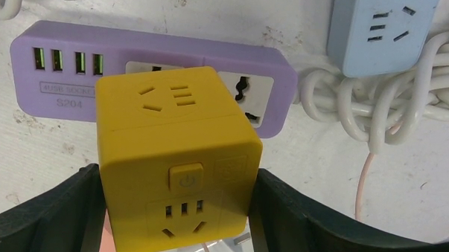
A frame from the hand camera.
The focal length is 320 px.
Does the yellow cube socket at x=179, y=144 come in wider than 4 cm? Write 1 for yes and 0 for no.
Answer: 1
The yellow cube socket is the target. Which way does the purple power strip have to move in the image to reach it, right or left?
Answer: Right
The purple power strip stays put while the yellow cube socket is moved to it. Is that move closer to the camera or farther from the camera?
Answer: Farther
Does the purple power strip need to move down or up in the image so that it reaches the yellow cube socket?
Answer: Down
